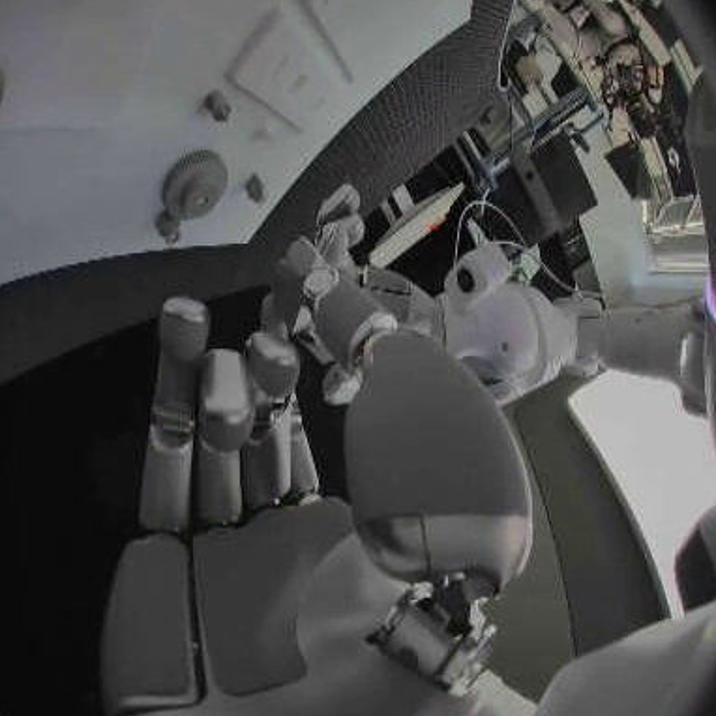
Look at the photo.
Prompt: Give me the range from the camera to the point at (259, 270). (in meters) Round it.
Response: 0.48 m

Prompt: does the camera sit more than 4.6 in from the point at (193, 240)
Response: yes

